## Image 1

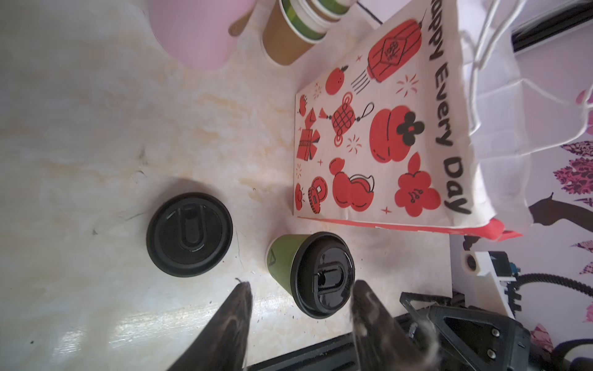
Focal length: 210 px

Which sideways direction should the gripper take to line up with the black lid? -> left
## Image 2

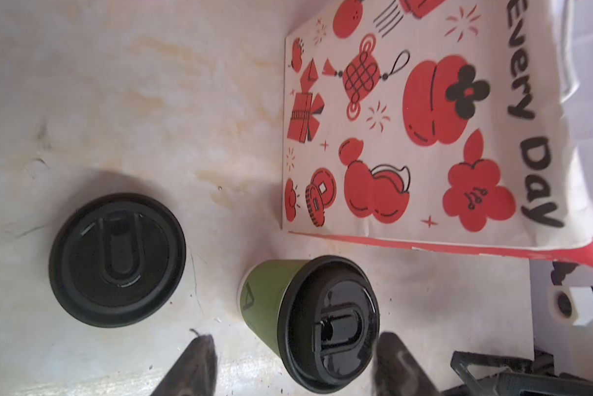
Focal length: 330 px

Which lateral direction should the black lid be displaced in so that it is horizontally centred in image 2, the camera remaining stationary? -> right
